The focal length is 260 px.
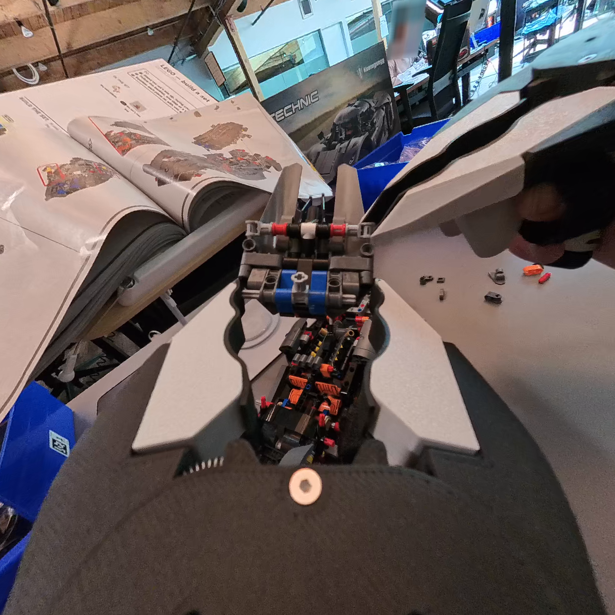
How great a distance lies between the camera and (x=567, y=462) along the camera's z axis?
168mm

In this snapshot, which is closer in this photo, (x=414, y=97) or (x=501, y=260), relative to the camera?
(x=501, y=260)

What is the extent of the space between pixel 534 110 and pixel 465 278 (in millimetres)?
236

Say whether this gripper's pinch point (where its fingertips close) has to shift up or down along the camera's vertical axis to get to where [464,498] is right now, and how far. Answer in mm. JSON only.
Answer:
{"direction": "down", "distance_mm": 53}

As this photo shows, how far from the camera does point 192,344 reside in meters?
0.089

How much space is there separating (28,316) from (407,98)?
2484 mm

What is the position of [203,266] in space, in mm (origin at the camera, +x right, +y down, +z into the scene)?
(-393, -156, 976)

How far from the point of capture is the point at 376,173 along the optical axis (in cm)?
47.2

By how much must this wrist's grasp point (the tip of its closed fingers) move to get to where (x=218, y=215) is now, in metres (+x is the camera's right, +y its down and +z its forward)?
(-0.098, -0.087, 0.134)

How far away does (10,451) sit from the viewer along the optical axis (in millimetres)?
254

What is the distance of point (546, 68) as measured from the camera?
0.124m

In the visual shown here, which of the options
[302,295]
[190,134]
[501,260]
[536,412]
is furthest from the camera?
[190,134]

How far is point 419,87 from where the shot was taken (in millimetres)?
2104

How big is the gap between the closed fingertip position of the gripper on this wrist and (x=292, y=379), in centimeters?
14.7

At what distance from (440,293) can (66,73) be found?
731.7cm

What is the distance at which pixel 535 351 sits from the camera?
0.226 metres

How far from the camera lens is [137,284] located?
23.5 centimetres

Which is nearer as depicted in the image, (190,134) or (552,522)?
(552,522)

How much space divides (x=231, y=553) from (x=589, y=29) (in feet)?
0.828

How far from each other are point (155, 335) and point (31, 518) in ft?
5.297

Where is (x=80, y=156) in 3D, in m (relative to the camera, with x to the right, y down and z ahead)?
(-0.214, -0.142, 0.243)

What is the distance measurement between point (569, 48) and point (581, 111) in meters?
0.064

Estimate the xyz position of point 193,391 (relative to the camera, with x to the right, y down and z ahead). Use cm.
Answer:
(-3.2, 2.4, 7.2)

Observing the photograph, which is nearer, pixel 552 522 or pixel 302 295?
pixel 552 522

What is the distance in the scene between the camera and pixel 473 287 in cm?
30.6

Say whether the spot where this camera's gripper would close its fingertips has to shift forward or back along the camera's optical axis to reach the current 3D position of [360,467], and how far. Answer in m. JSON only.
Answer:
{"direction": "back", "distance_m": 0.099}

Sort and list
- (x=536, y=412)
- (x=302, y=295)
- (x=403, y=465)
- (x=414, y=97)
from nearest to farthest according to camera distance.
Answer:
(x=403, y=465), (x=302, y=295), (x=536, y=412), (x=414, y=97)
